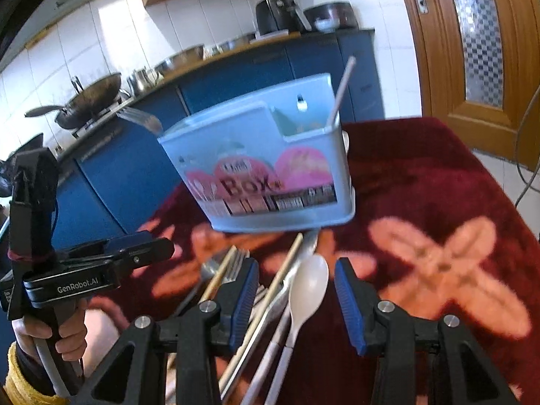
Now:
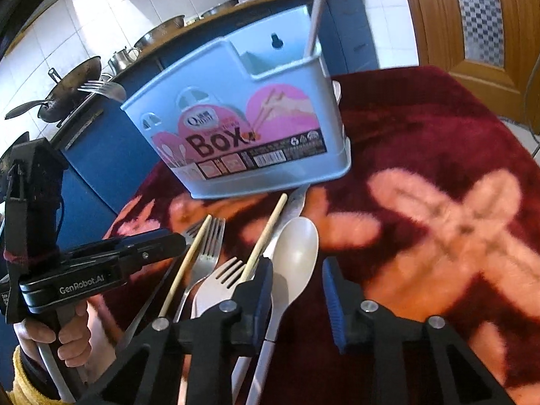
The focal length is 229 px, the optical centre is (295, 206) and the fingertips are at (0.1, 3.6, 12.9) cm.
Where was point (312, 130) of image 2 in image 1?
[327, 185]
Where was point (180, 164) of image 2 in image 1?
[208, 199]
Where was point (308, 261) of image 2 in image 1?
[320, 288]
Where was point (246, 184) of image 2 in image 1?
[266, 222]
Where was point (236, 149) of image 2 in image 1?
[262, 194]
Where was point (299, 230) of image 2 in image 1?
[313, 265]
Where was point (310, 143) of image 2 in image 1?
[324, 195]
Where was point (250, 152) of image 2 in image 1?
[274, 197]
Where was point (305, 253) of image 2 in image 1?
[318, 283]
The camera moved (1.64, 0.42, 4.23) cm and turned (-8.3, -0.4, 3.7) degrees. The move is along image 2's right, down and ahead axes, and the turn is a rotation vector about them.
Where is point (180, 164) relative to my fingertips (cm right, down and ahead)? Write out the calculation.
In image 1: (208, 199)
Lens distortion: too large to triangulate
Estimated depth ≈ 20.8 cm
Right of the camera ≈ -11.6 cm
Down from the camera ≈ -4.3 cm
Offset = (right, down, depth) − fingertips = (-11.6, -4.3, 20.8) − (0.1, 3.6, 12.9) = (-11.7, -7.9, 7.9) cm
Would the fingertips close on that exact spot? no
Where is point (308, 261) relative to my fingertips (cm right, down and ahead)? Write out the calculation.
In image 1: (320, 288)
Lens distortion: small
Corrected for the turn = (320, 288) rotated by (8.3, 0.4, -3.7) degrees = (325, 251)
Disparity in x = 325 − 308 = 17 px
Pixels from centre = 325 − 295 = 30 px
Depth = (focal length × move right − pixels from centre × move ahead) ÷ disparity = (229 × 1.64 − 30 × 4.23) ÷ 17 = (375.56 − 126.9) ÷ 17 = 248.66 ÷ 17 = 14.6 cm
Right of the camera = (x − centre x) × depth ÷ focal length = (308 − 295) × 14.6 ÷ 229 = 0.8 cm
Down from the camera = (y − centre y) × depth ÷ focal length = (261 − 206) × 14.6 ÷ 229 = 3.5 cm
Offset = (right, down, depth) − fingertips = (0.8, 3.5, 14.6) − (0.1, 3.6, 12.9) = (0.7, -0.1, 1.7) cm
Would the fingertips close on that exact spot? no
